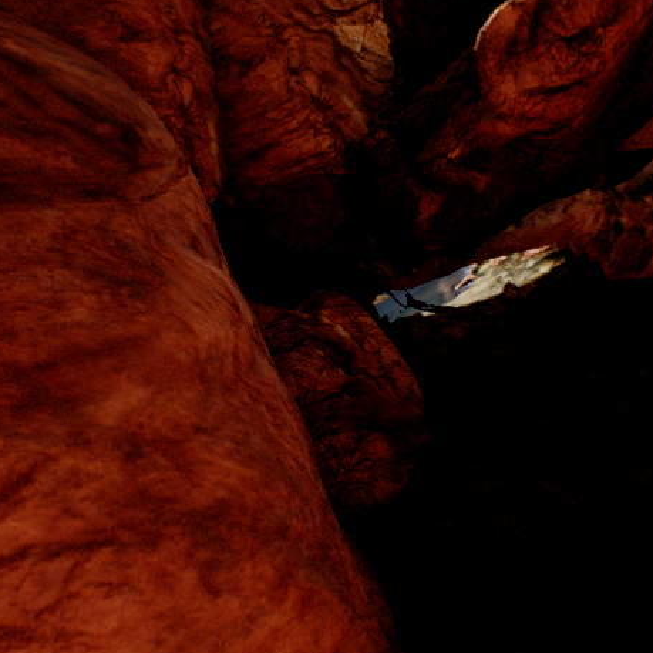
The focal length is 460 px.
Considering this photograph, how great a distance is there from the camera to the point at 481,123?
12.6m

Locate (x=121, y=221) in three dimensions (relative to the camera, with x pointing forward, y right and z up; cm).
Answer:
(844, -404, 208)

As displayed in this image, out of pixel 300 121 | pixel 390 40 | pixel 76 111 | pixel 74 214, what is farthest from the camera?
pixel 390 40

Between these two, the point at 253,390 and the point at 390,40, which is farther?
the point at 390,40

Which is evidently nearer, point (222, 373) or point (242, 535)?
point (242, 535)

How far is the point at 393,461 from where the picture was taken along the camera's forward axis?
14.4m

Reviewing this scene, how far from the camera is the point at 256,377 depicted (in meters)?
8.99

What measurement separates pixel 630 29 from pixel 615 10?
43.6 inches

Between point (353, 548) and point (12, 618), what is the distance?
791 centimetres

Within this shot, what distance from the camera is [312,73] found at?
56.6ft

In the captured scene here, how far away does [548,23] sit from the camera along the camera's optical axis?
11.0 m

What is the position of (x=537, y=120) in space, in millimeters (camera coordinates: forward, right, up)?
(12390, 5684, 5668)

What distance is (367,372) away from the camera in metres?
15.4

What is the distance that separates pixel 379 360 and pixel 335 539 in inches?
307

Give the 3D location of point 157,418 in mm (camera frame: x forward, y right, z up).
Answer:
(6900, -2595, -1374)

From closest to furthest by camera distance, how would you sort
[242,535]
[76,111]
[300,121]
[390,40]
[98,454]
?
1. [98,454]
2. [242,535]
3. [76,111]
4. [300,121]
5. [390,40]

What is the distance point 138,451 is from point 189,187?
7.13 metres

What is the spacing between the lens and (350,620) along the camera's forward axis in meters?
7.85

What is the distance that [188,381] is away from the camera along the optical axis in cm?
757

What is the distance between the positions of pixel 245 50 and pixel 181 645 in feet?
58.6

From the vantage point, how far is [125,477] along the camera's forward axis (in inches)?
249

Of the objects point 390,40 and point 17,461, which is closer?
point 17,461

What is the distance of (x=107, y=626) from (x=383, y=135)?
15.4 meters
